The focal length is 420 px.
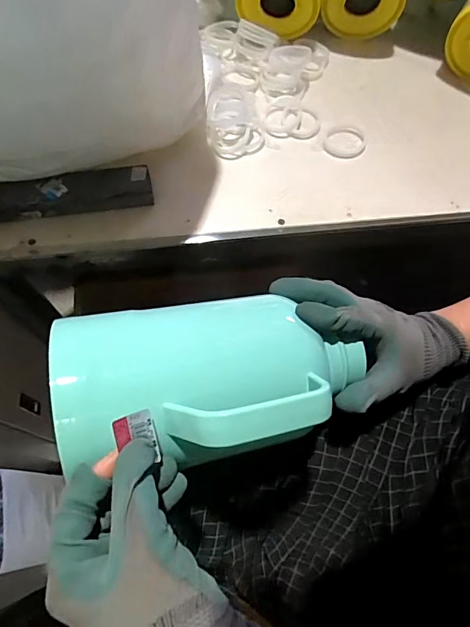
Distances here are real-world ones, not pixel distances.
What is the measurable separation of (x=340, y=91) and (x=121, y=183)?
0.423 metres

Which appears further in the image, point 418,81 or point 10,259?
point 418,81

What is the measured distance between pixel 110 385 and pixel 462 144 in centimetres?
68.9

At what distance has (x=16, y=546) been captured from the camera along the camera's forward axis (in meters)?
0.486

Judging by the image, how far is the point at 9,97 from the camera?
1.272 ft

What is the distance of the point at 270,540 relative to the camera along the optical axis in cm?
48.1

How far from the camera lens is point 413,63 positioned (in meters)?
0.775

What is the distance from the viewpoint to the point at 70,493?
0.257 meters

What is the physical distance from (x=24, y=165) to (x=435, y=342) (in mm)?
492

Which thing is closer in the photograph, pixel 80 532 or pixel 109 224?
pixel 80 532

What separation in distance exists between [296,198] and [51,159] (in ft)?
1.051

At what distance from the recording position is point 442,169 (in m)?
0.645

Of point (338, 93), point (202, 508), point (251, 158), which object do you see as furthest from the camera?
point (338, 93)

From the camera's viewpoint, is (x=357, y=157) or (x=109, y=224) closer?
(x=109, y=224)

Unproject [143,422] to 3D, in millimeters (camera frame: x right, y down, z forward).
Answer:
(-59, 70, 274)

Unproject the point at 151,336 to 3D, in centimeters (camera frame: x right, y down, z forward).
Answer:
(-6.8, 1.8, 34.5)

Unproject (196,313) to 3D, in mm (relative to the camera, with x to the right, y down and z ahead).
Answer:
(-33, 0, 359)

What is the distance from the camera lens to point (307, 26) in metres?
0.803

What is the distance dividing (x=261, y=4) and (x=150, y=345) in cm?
73.0

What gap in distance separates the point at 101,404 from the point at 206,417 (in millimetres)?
93

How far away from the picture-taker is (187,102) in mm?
572

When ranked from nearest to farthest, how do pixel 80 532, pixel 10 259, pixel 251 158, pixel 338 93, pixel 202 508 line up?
pixel 80 532 → pixel 202 508 → pixel 10 259 → pixel 251 158 → pixel 338 93

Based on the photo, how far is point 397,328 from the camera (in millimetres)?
380
